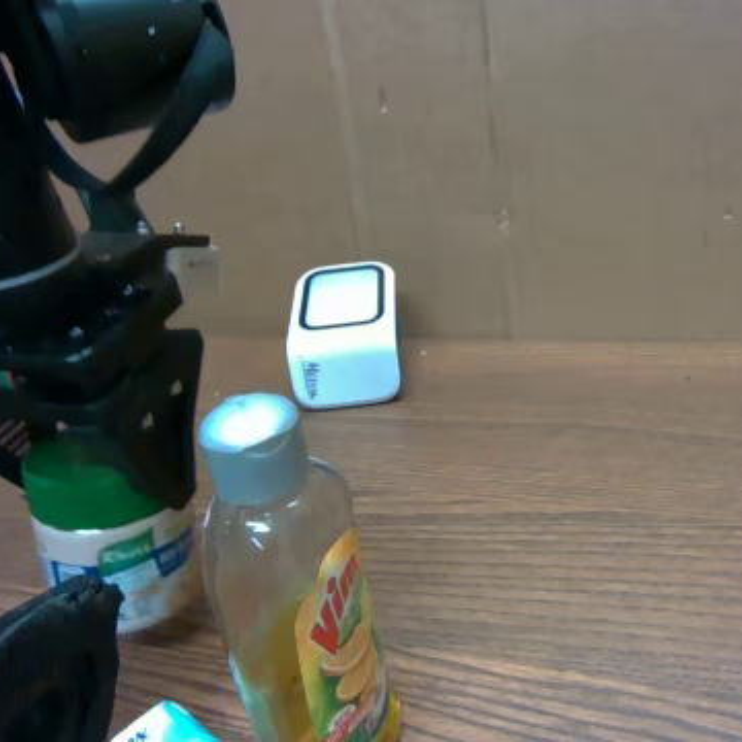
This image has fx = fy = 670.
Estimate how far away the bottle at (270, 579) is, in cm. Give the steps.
Real size: about 5.0 cm
Endpoints: (210, 594), (360, 557)
Size in the image = sqrt((360 - 210)^2 + (594 - 557)^2) = 154 px
Depth = focal length * real size / size in the image = 670 * 5.0 / 154 = 21.8 cm
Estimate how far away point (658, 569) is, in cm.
35.5
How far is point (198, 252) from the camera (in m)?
0.327
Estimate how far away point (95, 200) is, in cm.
26.9
